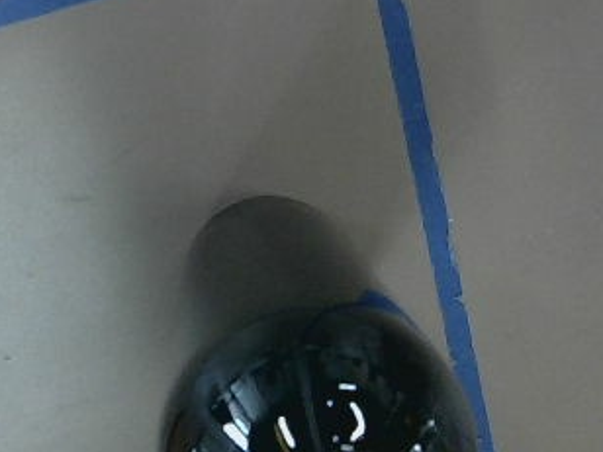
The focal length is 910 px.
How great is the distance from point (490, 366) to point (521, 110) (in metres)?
0.102

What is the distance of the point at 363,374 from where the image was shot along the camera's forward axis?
0.618 ft

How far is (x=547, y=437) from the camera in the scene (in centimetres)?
37.7

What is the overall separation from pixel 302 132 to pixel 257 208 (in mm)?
36

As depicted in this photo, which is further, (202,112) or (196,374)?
(202,112)

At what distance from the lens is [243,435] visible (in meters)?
0.184

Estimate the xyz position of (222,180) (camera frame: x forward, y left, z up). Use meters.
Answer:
(0.340, 0.030, 0.017)

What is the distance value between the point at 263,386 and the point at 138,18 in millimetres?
181

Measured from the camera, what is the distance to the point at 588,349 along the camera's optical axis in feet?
1.215

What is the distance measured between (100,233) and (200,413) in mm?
162

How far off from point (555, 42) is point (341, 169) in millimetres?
90

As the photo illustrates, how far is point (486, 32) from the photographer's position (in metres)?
0.338

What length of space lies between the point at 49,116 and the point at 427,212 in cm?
14.6

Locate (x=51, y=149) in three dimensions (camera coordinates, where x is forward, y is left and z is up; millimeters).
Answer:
(330, 93, 28)

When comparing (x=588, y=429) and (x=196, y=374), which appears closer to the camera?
(x=196, y=374)

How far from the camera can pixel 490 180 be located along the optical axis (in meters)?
0.351

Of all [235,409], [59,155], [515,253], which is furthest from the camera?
[515,253]

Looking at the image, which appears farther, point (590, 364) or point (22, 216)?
point (590, 364)

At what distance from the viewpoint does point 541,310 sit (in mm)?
364

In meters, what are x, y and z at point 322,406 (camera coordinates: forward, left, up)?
(0.183, -0.004, -0.036)

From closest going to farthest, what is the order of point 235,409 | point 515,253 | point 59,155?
point 235,409
point 59,155
point 515,253

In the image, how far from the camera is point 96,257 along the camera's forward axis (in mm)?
341

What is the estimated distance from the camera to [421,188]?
0.348 m
